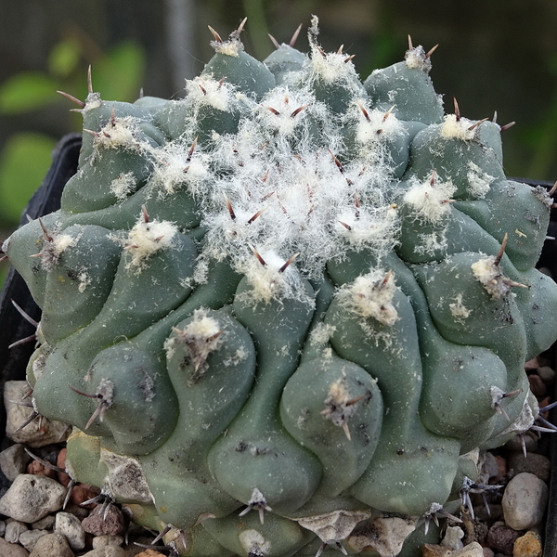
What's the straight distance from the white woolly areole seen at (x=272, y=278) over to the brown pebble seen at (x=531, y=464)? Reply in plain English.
The segment joining the white woolly areole seen at (x=272, y=278) and the brown pebble seen at (x=531, y=464) has a length of 5.5 cm.
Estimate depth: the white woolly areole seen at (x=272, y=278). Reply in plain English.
The camera is separated from the white woolly areole seen at (x=272, y=278) by 11.5 cm.
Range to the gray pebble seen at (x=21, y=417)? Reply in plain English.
The camera's distance to the gray pebble seen at (x=21, y=417) comes out to 14.5 cm.
